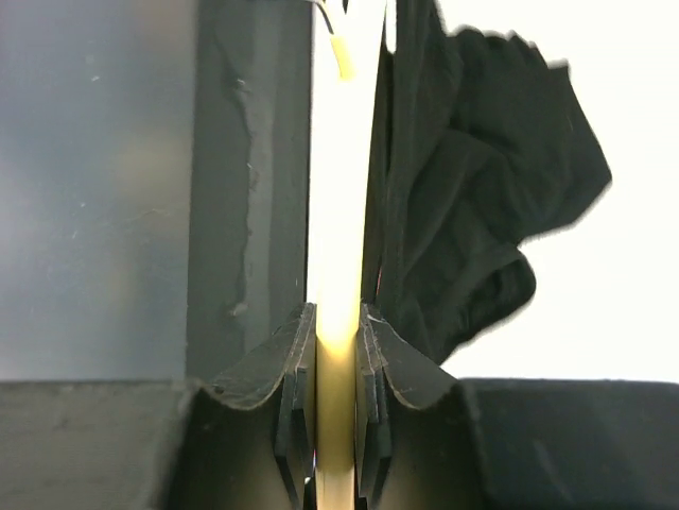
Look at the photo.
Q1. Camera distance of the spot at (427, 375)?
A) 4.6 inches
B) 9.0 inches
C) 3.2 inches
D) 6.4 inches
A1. C) 3.2 inches

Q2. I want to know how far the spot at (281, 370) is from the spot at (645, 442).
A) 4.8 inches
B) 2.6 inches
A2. B) 2.6 inches

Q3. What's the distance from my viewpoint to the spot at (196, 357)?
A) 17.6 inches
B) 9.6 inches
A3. A) 17.6 inches

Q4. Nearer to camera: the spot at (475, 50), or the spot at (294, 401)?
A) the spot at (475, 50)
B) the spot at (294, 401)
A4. B) the spot at (294, 401)

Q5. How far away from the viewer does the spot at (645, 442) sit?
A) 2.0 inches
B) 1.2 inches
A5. B) 1.2 inches

